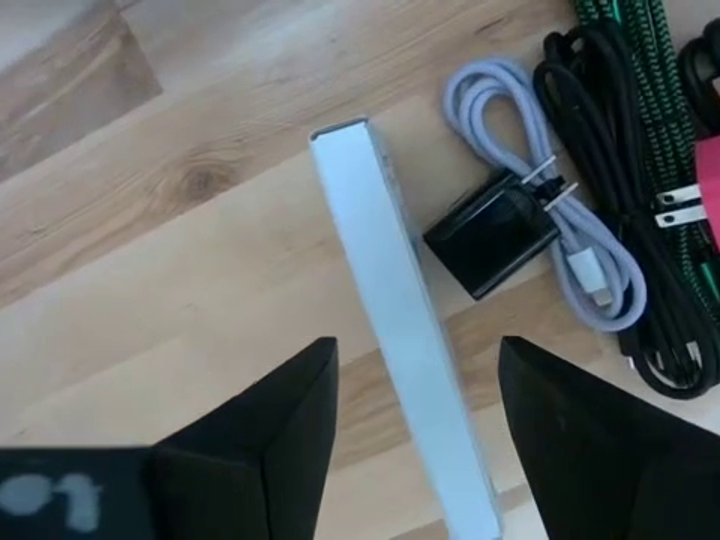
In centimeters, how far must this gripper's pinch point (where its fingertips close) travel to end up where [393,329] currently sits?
1.4

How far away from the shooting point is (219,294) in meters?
0.21

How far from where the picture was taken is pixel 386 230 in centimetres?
11.4

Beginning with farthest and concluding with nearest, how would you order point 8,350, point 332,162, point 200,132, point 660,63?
point 8,350 > point 200,132 > point 660,63 > point 332,162

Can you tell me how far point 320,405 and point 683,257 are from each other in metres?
0.17

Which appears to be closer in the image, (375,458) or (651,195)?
(651,195)

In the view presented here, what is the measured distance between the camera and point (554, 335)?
8.10 inches

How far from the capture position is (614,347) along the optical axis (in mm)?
206

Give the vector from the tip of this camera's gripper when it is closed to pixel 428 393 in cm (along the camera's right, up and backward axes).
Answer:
(0.3, -1.1, -1.4)

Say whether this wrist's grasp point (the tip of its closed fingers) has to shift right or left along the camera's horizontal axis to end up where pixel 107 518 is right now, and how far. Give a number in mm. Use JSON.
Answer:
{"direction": "left", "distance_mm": 33}

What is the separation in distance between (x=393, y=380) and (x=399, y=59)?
12.4cm

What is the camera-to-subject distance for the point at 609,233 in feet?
0.57

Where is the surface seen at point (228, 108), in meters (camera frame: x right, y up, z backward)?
(-0.051, 0.063, -0.192)

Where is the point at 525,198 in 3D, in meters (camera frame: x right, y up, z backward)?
(0.057, 0.024, -0.164)

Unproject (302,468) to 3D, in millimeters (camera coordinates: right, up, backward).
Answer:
(-9, -30, -74)

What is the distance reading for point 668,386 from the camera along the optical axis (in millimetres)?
188

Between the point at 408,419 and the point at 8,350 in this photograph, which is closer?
the point at 408,419

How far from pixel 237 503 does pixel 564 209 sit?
0.16 meters

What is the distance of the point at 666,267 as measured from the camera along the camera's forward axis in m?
0.18

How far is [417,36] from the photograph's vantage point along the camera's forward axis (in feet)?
0.60

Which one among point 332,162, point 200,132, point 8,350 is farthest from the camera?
point 8,350

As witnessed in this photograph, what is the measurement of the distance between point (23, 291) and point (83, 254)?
0.03 metres

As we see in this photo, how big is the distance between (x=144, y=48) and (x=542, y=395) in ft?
0.62

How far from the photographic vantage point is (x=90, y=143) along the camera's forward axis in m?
0.20

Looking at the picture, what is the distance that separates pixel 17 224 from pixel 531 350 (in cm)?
21.1

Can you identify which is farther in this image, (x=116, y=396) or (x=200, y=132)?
(x=116, y=396)

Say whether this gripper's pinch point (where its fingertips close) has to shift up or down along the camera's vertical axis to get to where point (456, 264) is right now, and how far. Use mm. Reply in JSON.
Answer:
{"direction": "up", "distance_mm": 22}
